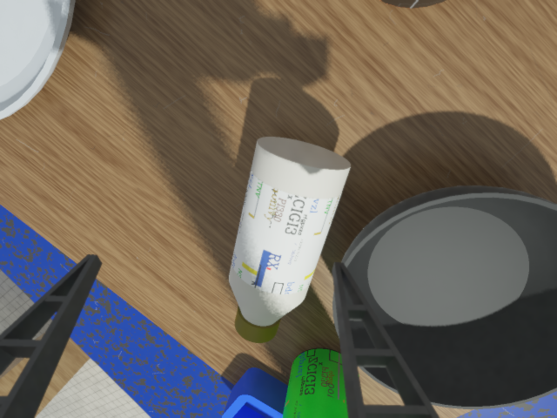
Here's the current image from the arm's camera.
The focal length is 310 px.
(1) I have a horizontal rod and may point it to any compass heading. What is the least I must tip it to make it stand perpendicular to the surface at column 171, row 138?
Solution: ~90 degrees
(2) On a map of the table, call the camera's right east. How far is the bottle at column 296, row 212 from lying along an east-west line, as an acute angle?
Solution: ~76 degrees
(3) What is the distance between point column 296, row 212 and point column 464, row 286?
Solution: ~126 millimetres
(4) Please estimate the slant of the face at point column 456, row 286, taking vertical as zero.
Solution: ~90 degrees
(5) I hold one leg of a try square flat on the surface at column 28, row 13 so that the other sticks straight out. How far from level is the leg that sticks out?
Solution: ~90 degrees
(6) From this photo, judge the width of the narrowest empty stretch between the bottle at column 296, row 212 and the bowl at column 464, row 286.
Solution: ~12 millimetres
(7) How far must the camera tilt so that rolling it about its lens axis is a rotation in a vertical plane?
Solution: ~65 degrees
